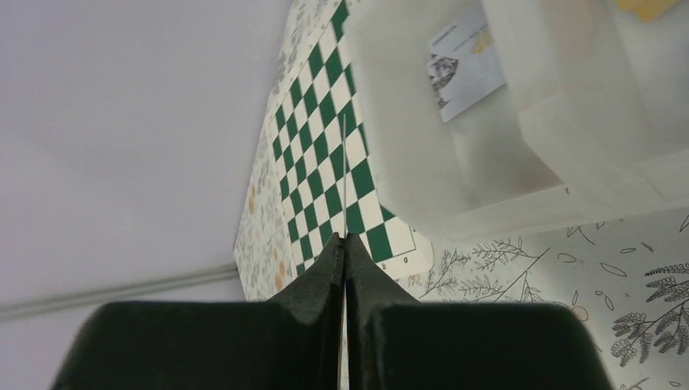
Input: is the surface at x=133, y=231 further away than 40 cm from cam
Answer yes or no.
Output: yes
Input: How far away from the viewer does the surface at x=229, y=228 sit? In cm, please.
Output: about 87.1 cm
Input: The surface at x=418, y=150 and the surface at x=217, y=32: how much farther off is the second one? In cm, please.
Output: about 27.3 cm
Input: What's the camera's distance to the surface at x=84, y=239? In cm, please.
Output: about 69.6 cm
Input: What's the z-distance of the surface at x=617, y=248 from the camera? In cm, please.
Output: about 18.9 cm
